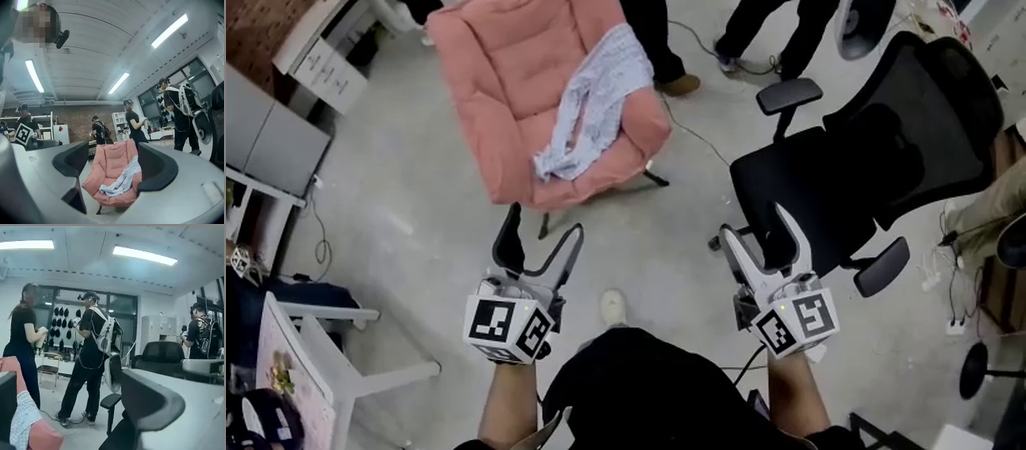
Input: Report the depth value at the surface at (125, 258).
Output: The surface at (125, 258) sits about 7.7 ft away.
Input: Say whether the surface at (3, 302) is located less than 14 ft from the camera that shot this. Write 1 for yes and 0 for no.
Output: 1
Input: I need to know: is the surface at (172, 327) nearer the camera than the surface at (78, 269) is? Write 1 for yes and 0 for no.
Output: 0
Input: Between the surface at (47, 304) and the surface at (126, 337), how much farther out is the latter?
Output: My estimate is 2.0 ft.
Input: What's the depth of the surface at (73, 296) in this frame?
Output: Its depth is about 10.7 ft.
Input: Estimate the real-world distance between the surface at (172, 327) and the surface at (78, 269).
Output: Just about 9.3 ft.
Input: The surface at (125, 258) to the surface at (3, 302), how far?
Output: roughly 11.4 ft
